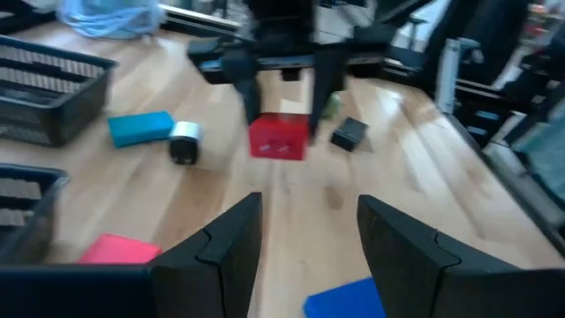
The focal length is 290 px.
If I wanted my jaws lined up with the blue block near [139, 128], how far would I slide sideways (centimeters)? Round it. 16 centimetres to the left
Distance, please: fingertips to the red plug near [279, 129]. Report lengths in centimeters. Round it. about 11 centimetres
would 30 centimetres of forward travel leave the gripper short of the blue block near [139, 128]
(yes/no) no
